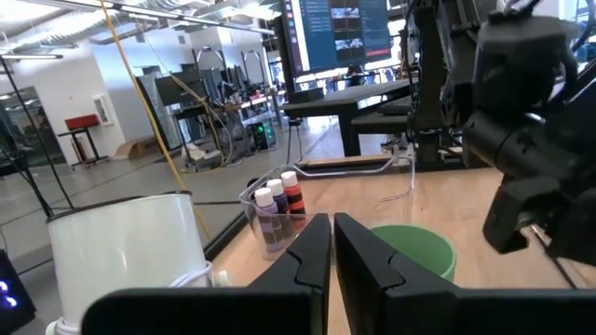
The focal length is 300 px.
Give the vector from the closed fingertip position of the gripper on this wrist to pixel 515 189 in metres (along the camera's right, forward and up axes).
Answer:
(0.127, 0.081, 0.007)

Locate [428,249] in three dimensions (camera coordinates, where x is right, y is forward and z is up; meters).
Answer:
(0.106, 0.249, -0.066)

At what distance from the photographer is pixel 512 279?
0.344 metres

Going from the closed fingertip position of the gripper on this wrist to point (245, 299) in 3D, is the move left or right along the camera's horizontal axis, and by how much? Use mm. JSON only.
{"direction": "left", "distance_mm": 17}

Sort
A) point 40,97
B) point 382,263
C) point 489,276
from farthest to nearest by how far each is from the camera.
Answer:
1. point 40,97
2. point 489,276
3. point 382,263

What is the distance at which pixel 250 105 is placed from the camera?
5.011 m

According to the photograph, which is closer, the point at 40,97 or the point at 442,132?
the point at 442,132

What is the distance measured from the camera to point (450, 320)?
0.123ft

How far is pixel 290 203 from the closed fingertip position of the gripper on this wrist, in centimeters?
40.9

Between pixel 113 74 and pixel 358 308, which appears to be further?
pixel 113 74

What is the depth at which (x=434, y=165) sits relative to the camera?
2.294 ft

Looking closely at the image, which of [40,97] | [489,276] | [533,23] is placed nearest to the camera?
[533,23]

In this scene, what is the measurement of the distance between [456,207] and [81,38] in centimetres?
616.8

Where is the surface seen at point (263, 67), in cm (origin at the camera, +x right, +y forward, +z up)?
(-65.0, 524.0, 179.4)

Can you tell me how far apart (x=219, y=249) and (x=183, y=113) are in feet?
14.373

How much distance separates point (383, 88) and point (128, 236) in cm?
136.3

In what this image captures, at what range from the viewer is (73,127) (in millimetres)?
5266

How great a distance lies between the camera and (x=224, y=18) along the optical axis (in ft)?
16.948

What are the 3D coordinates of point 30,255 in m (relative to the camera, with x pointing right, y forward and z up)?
(-2.131, 2.353, -0.671)

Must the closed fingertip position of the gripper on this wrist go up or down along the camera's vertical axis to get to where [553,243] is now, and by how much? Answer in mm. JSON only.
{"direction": "down", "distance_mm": 31}

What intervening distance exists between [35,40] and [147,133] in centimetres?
208.7

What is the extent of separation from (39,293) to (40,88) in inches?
181.51

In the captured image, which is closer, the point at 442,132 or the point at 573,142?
the point at 573,142

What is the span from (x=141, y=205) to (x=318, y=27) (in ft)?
4.091

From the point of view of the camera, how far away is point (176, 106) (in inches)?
180.02

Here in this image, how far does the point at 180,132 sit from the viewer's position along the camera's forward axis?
4.652m

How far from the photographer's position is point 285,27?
117.4 cm
